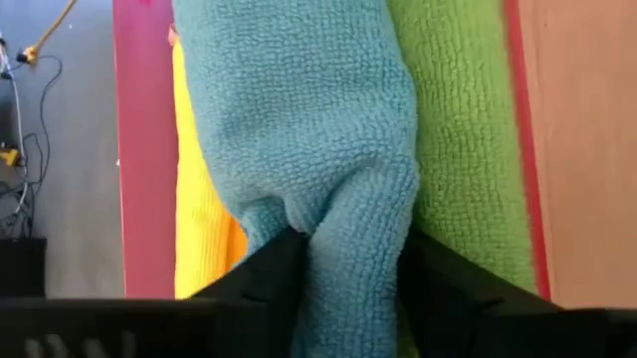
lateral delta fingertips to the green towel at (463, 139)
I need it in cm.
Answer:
The sideways correction needed to align the end effector with the green towel at (463, 139) is 3.0 cm to the right.
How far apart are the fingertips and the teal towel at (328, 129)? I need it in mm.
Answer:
The Euclidean distance from the gripper fingertips to the teal towel at (328, 129) is 41 mm.
